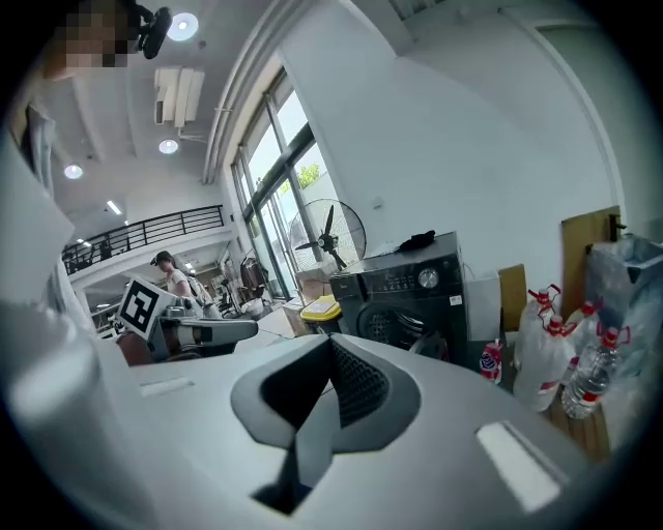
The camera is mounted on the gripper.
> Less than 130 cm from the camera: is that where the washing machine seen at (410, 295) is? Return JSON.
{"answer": true}
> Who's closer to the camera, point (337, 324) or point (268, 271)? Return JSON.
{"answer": "point (337, 324)"}
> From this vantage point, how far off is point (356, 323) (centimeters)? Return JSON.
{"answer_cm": 79}
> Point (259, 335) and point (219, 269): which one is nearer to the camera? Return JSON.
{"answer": "point (259, 335)"}
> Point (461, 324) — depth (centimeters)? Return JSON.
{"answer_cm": 44}
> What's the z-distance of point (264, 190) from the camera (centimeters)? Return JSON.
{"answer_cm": 301}
